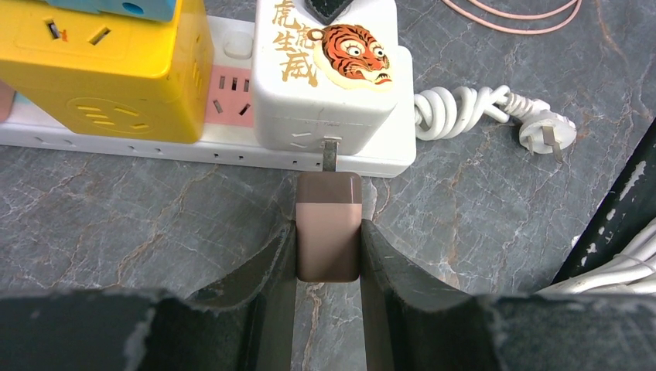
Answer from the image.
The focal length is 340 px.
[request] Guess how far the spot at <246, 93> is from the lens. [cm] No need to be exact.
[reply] Maybe 18 cm.
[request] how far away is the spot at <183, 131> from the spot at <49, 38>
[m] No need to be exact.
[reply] Approximately 0.06 m.
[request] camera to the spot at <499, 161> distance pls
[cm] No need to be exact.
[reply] Somewhere near 23 cm.
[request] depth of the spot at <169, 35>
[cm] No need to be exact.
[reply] That's 11 cm.
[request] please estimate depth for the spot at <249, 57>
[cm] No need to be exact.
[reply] That's 18 cm.
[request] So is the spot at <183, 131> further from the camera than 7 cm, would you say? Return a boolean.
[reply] True
